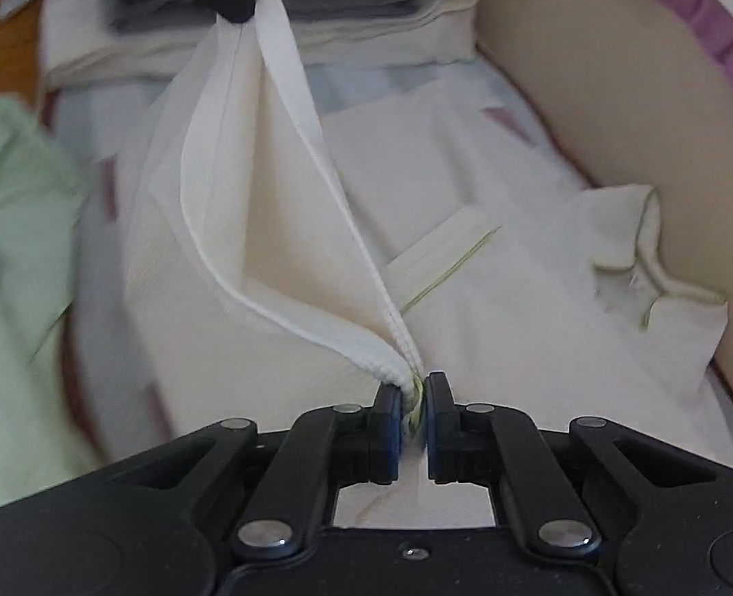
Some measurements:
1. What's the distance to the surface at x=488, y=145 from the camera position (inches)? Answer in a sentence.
The surface at x=488, y=145 sits 21.4 inches from the camera.
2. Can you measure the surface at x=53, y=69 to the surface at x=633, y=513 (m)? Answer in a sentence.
Between the surface at x=53, y=69 and the surface at x=633, y=513, the distance is 0.545 meters.
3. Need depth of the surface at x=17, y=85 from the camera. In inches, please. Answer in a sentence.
The camera sees the surface at x=17, y=85 at a depth of 16.6 inches.
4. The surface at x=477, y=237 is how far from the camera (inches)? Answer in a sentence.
The surface at x=477, y=237 is at a depth of 18.5 inches.
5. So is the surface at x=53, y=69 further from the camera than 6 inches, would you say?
yep
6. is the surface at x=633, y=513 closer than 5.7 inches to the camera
yep
